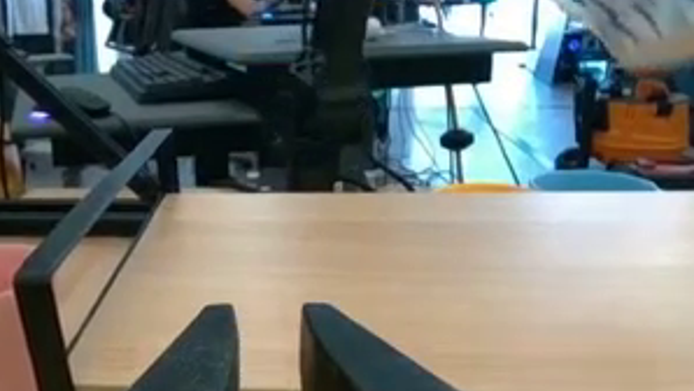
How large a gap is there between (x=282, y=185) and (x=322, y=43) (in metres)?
0.165

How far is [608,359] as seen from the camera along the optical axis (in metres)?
0.235

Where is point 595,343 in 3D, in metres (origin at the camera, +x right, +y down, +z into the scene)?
(0.073, 0.045, 0.246)

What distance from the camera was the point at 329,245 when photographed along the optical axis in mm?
316

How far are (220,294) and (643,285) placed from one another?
0.150 m

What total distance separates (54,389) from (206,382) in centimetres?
13.6

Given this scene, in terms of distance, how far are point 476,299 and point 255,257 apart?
3.34 inches

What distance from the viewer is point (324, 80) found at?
28.25 inches

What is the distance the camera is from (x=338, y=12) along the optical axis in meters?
0.689

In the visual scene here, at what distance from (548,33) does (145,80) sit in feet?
12.908

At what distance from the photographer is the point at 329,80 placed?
718 mm

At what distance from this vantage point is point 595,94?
3569mm

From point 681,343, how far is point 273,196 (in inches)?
7.72

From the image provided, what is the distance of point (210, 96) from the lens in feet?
3.224

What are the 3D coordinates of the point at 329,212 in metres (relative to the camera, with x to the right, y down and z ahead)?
(-0.009, 0.008, 0.357)

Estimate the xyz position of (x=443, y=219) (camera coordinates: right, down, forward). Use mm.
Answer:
(41, 11, 351)

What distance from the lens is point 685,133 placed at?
343.4 cm

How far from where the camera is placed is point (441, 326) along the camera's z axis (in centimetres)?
25.1
